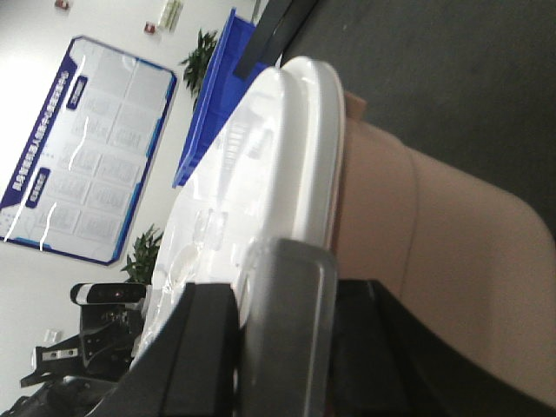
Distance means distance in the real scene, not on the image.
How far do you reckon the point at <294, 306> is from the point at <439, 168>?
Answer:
Around 3.8 inches
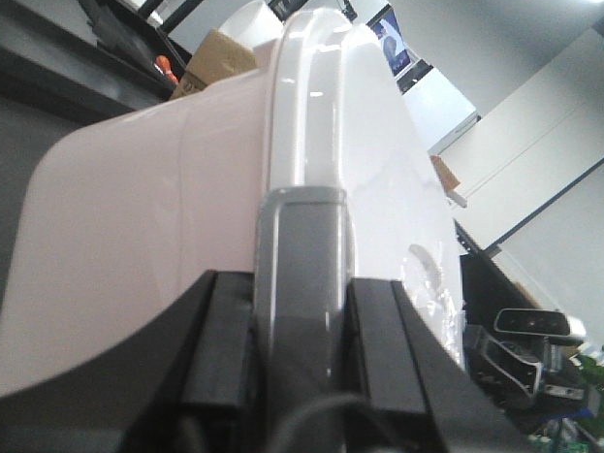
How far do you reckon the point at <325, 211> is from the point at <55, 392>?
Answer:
Around 2.5 inches
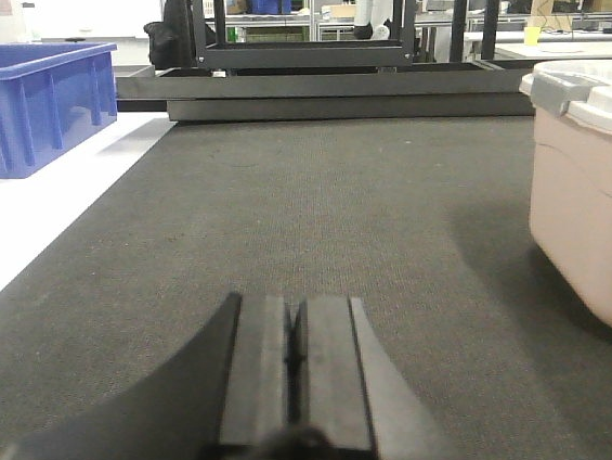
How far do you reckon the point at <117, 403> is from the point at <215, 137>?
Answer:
Around 34.0 inches
